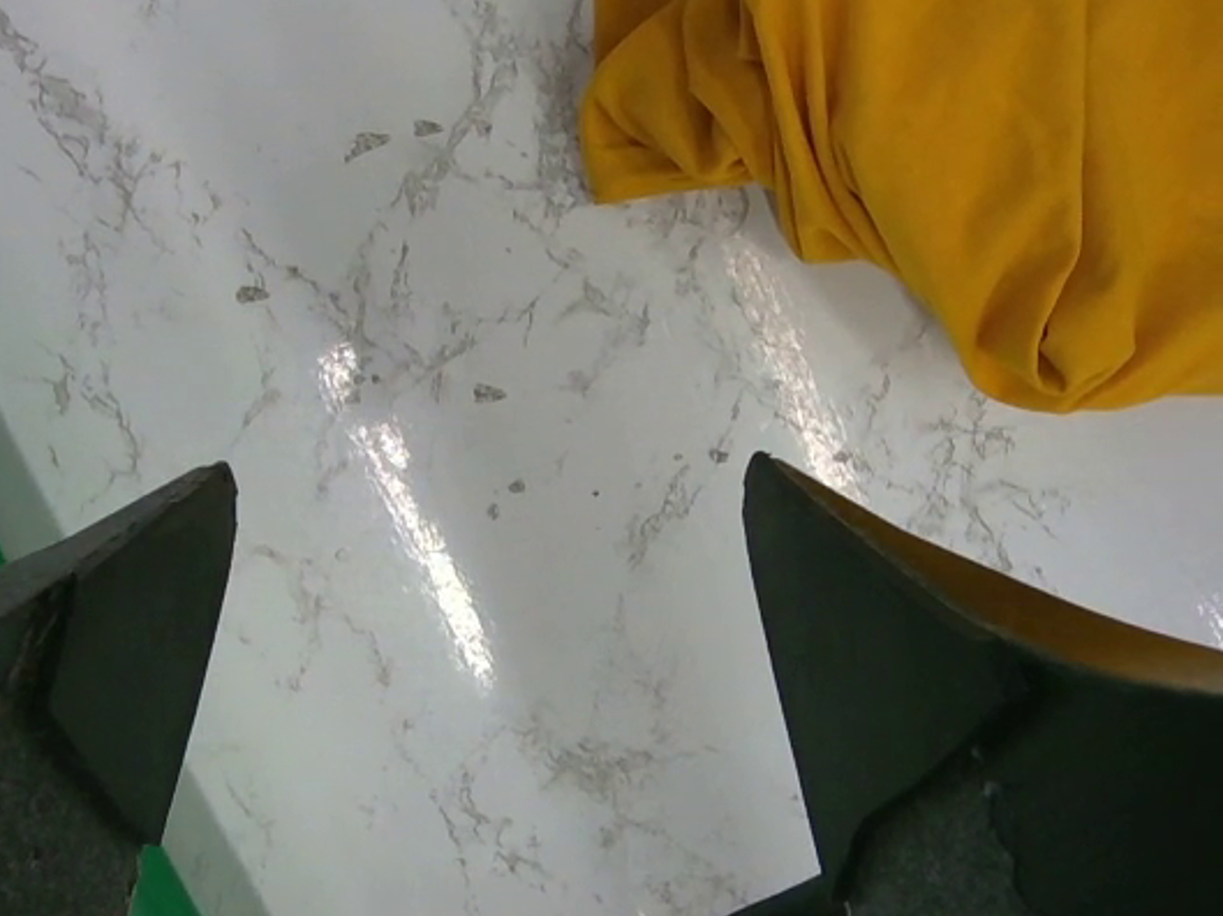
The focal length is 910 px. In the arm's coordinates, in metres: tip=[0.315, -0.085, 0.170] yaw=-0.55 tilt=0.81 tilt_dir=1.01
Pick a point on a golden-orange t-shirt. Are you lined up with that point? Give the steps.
Golden-orange t-shirt: pixel (900, 65)
Going straight down, the gripper lands at: (484, 389)
Offset right in the image ≈ 0.108 m
Offset up in the image ≈ 0.091 m
Image right, in the arm's axes = (cos(yaw), sin(yaw)) = (cos(-0.55), sin(-0.55)) = (0.853, -0.523)
Image up, in the arm's axes = (-sin(yaw), cos(yaw)) = (0.523, 0.853)
Move = offset right × image right + offset up × image up = 0.108 × (0.853, -0.523) + 0.091 × (0.523, 0.853) = (0.140, 0.021) m
Goal = tip + move = (0.315, -0.085) + (0.140, 0.021) = (0.455, -0.064) m
Distance to move = √(0.140² + 0.021²) = 0.142 m
Lined up (within 0.02 m)? 0.142 ≥ 0.02, so no
